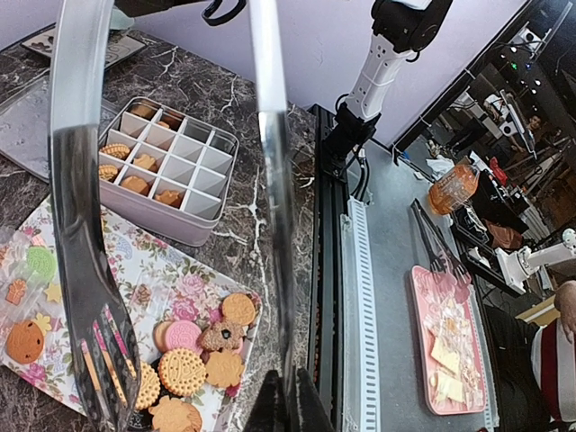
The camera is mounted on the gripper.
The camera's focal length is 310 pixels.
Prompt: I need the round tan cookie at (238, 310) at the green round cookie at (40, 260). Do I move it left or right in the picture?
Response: left

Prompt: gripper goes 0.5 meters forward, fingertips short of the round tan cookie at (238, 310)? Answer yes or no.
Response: no

